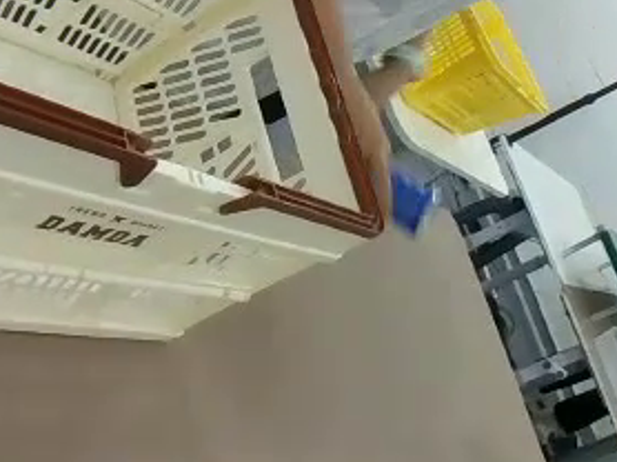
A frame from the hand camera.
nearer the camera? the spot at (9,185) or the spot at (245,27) The spot at (9,185)
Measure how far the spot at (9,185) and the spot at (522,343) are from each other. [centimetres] 442.8 centimeters
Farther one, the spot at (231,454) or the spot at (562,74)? The spot at (562,74)
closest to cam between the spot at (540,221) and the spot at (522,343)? The spot at (540,221)
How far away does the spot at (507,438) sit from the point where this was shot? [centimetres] 115.5 centimeters
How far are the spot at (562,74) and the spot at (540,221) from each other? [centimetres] 244.2 centimeters
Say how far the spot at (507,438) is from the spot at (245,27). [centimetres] 78.5 centimeters
